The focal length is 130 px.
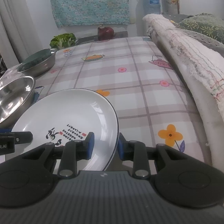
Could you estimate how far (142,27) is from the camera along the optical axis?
172.6 centimetres

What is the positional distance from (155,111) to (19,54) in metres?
1.93

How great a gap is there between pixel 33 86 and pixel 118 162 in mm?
255

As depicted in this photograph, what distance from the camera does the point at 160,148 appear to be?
0.08 metres

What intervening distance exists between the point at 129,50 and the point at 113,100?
241 mm

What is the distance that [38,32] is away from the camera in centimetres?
135.4

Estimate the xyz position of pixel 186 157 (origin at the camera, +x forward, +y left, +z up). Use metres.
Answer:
(0.066, -0.046, -0.029)

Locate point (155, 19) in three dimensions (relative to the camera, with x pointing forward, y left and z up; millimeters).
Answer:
(456, -211, 418)

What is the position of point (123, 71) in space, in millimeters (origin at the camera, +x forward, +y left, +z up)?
(299, -28, 97)

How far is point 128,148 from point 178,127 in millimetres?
118

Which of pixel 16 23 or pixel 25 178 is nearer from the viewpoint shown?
pixel 25 178

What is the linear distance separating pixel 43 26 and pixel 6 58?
0.76 metres

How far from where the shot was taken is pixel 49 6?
142.9 cm

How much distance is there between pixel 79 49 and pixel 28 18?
61.37 inches

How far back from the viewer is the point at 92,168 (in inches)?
4.91

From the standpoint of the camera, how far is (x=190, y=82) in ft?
0.73

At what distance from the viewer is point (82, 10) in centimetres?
153.7

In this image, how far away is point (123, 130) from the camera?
0.622 ft

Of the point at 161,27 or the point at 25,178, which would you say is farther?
the point at 161,27

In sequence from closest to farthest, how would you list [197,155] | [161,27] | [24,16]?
[197,155], [161,27], [24,16]

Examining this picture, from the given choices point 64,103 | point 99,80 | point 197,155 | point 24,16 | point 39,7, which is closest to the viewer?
point 197,155

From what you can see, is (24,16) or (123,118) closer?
(123,118)

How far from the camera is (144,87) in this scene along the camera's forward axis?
0.25 metres
